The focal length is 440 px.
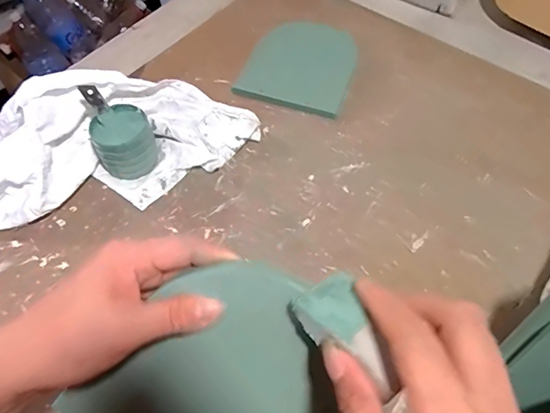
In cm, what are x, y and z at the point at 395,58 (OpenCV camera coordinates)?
(17.9, -22.0, 66.1)

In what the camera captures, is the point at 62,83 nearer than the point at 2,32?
Yes

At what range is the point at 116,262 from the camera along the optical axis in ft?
0.761

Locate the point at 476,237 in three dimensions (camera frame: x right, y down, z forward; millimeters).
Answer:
(225, 35, 494)

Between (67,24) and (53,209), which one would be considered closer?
(53,209)

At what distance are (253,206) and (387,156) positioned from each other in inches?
7.23

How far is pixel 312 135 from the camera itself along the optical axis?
0.578m

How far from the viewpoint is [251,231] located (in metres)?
0.501

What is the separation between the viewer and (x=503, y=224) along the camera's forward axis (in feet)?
1.649

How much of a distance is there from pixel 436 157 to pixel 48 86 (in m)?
0.472

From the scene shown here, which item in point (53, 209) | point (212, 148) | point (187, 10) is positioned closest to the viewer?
point (53, 209)

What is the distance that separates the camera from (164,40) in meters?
0.732

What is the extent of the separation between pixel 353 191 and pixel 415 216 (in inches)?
2.99

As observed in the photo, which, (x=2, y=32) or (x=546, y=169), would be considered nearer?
(x=546, y=169)

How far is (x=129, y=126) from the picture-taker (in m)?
0.513

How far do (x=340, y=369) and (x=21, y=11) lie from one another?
62.11 inches

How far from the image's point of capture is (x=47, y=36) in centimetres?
135.9

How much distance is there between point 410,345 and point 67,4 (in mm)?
1528

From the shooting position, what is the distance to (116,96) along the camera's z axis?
55.6 centimetres

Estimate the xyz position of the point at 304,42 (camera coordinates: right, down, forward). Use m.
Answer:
(0.043, -0.236, 0.641)

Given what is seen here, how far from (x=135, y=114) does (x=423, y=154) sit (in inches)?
13.99

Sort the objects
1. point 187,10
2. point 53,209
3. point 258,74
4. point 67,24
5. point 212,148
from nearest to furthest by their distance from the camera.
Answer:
point 53,209
point 212,148
point 258,74
point 187,10
point 67,24

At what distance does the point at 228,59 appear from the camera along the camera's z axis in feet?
2.184
